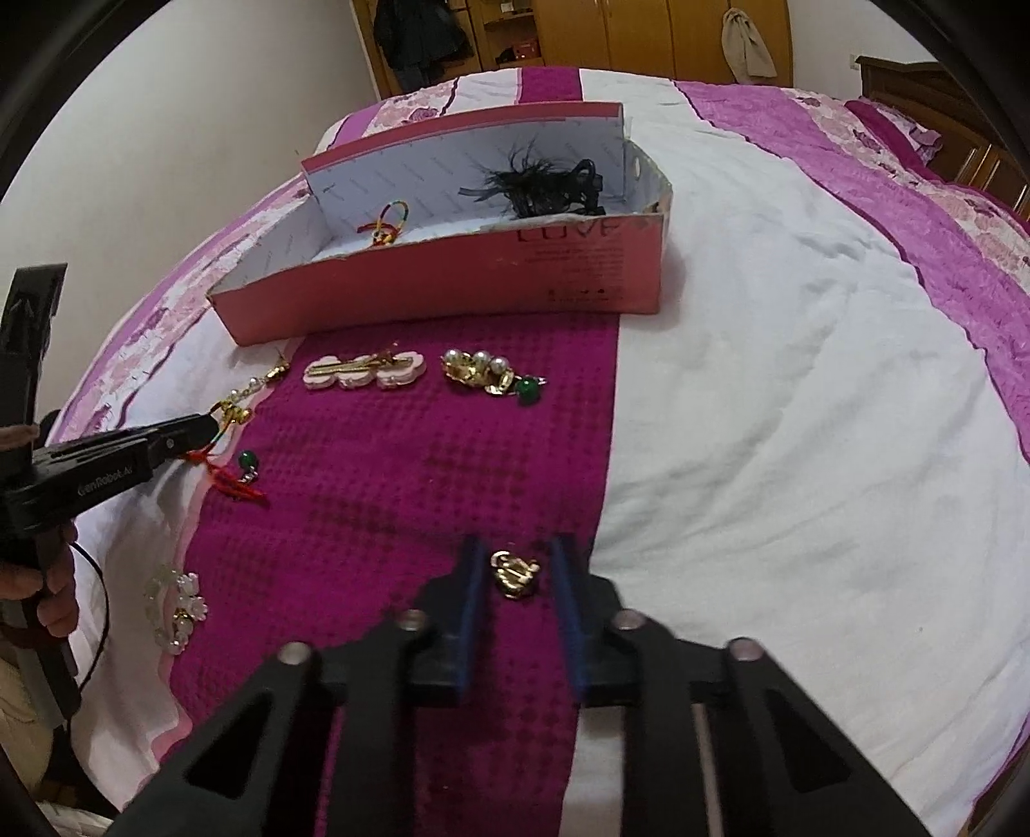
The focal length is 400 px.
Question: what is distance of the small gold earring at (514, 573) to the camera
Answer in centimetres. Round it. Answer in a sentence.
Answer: Seen from the camera, the small gold earring at (514, 573) lies at a depth of 10 centimetres.

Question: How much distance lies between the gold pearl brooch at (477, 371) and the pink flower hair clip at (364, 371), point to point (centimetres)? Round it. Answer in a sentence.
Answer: A straight line from the gold pearl brooch at (477, 371) to the pink flower hair clip at (364, 371) would be 5 centimetres long.

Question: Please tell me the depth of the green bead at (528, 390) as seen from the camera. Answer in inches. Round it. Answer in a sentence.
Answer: The green bead at (528, 390) has a depth from the camera of 6 inches.

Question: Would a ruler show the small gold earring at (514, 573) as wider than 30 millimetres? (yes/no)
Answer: No.

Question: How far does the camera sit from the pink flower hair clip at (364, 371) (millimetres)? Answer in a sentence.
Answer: The distance between the lens and the pink flower hair clip at (364, 371) is 161 millimetres.

